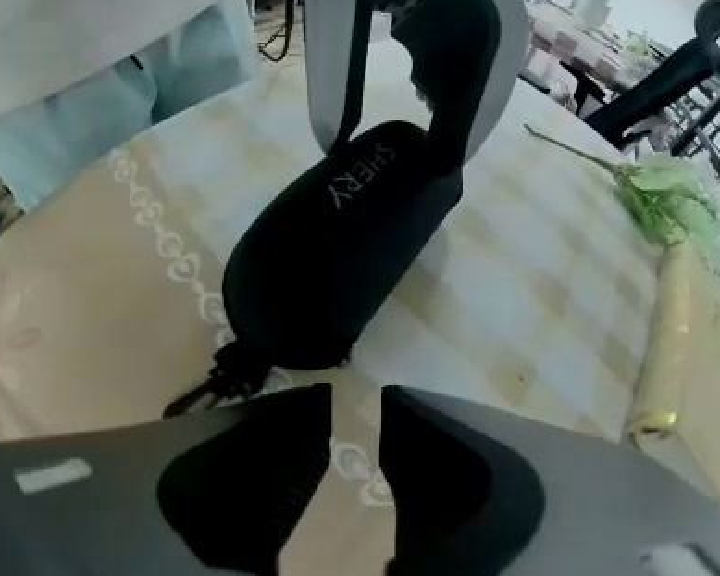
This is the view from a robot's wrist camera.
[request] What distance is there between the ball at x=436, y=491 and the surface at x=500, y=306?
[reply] Can't see any ball
